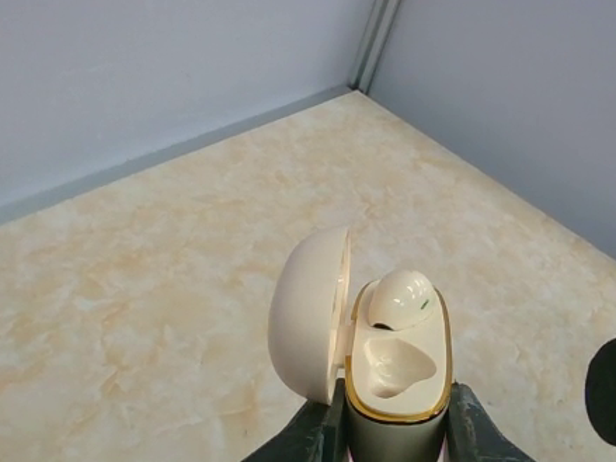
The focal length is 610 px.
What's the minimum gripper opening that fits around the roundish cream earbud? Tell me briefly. It measures about 1.6 centimetres.
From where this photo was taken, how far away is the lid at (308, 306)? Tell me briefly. Close to 12.0 centimetres.
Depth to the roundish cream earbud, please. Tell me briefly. Roughly 14.0 centimetres.
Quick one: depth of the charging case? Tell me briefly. 11.8 centimetres.
